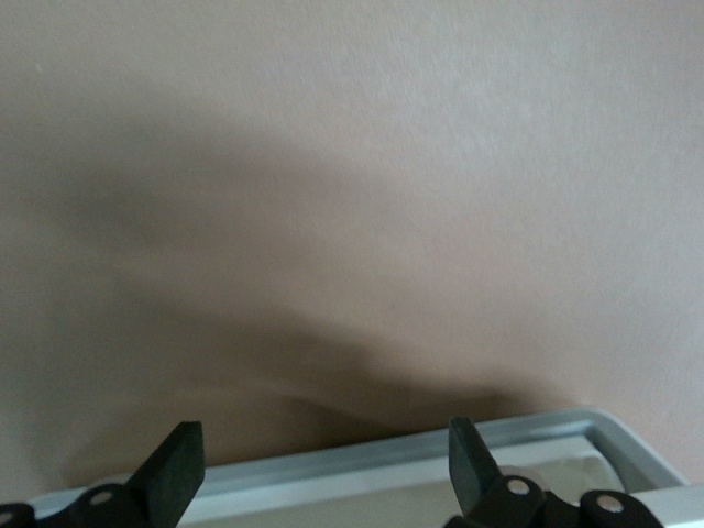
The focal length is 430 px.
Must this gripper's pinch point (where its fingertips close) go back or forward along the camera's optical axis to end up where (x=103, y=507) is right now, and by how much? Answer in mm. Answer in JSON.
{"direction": "back", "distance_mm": 64}

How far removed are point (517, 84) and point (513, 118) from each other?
0.039ft

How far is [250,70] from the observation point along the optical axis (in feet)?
0.486

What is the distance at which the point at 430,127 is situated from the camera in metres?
0.159

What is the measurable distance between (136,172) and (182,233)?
0.027 meters

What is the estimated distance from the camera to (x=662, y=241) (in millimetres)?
183

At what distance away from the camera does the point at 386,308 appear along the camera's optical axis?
0.183 meters

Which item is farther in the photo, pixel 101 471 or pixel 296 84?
pixel 101 471

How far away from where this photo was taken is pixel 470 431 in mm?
136

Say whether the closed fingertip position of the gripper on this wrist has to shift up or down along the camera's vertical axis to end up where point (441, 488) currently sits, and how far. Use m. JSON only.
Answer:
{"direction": "down", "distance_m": 0.033}

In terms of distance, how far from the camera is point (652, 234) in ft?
0.595

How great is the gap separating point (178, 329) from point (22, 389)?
0.074 meters

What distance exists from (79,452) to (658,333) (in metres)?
0.275

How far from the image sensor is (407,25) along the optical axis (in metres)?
0.147

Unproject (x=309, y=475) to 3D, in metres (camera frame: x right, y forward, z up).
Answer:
(-0.020, 0.187, -0.091)

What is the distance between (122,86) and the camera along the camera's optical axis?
5.76 inches

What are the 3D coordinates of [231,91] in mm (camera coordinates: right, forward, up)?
(-44, 150, 63)

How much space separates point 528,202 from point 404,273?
0.058 metres

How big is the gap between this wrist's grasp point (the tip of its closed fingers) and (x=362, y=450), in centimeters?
4.2

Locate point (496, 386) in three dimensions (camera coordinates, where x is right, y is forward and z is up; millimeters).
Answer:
(67, 202, -56)

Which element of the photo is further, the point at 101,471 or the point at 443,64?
the point at 101,471

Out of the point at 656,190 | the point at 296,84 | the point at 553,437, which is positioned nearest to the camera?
the point at 296,84

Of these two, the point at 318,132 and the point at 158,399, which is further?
the point at 158,399

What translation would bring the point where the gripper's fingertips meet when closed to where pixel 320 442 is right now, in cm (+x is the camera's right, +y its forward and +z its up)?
(-0.6, 4.0, -2.1)

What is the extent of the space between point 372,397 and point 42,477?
0.520ft

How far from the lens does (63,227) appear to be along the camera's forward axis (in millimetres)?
161

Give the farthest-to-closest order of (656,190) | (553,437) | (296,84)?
(553,437) → (656,190) → (296,84)
